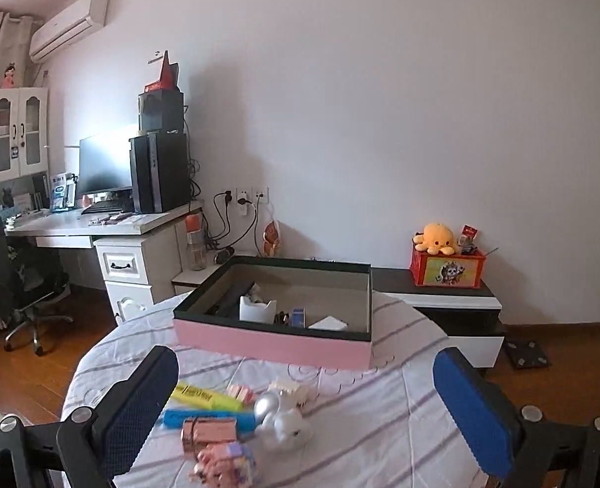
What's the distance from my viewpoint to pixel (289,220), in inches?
Roughly 60.3 inches from the viewpoint.
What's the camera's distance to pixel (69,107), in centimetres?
About 158.5 centimetres from the camera.
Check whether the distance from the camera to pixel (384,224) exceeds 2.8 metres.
no
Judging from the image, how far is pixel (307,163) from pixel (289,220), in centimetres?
~30.0 centimetres
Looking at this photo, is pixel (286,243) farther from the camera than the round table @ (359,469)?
yes
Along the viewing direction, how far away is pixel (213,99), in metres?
Roughly 1.422 metres from the viewpoint.
